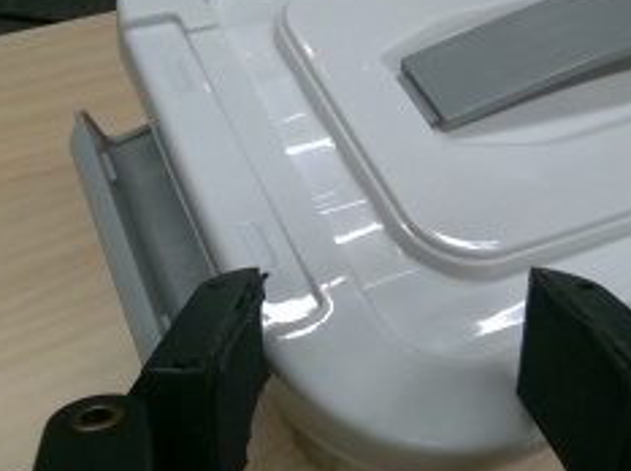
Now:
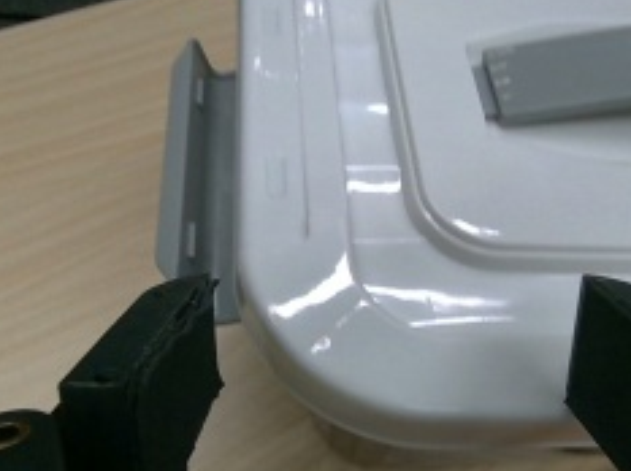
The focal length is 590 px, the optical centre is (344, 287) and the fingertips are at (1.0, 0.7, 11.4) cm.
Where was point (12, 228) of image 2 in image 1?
[27, 232]
